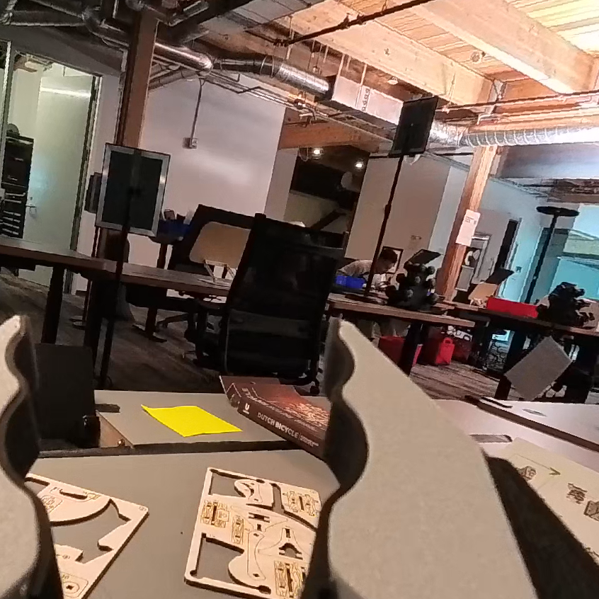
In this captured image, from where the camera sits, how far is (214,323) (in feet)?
8.866

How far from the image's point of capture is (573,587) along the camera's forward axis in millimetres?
74

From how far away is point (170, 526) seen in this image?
339mm

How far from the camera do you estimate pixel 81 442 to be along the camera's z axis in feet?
1.620

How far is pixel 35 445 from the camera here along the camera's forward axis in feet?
0.305

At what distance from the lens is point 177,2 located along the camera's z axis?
5275mm

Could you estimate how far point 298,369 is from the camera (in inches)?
100.36

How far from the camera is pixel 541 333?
503.4 centimetres
